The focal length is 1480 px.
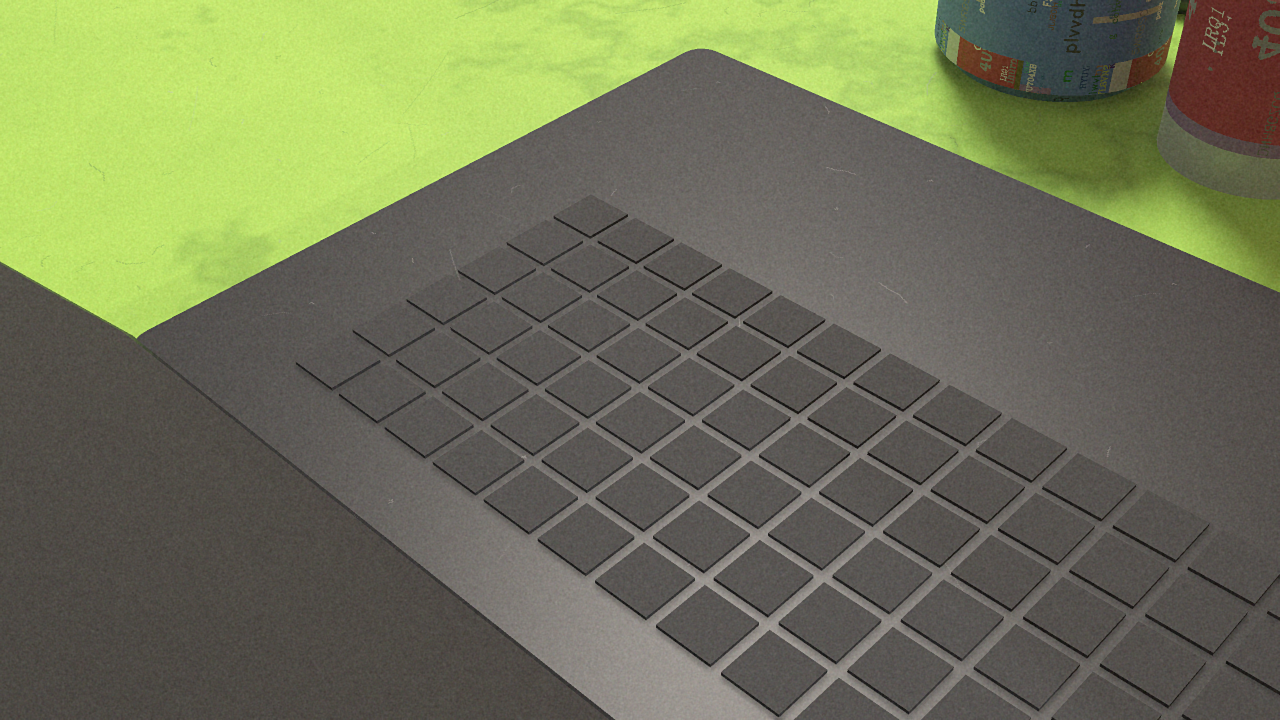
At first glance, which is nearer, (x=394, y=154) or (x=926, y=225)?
(x=926, y=225)

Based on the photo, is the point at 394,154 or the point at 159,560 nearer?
the point at 159,560

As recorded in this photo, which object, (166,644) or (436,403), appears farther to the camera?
(436,403)

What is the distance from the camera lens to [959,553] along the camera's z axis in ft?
1.119

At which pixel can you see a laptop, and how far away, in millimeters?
(660, 449), 368 millimeters

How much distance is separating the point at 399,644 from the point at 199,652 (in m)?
0.078

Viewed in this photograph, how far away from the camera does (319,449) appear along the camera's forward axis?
1.219 ft

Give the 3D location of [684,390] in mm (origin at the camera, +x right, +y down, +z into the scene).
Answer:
(12, 8, 385)

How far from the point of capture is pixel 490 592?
0.334 metres

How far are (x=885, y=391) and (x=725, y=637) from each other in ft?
0.305

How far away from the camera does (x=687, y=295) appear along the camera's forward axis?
41.9 centimetres

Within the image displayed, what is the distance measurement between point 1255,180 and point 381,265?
275 millimetres

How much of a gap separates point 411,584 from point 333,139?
0.254 m

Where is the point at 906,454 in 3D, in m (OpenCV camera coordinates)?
(0.066, 0.023, 0.366)

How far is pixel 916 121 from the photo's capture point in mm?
514

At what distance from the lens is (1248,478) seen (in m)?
0.359

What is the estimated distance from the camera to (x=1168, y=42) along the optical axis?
1.719 ft

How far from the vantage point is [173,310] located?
0.437 metres
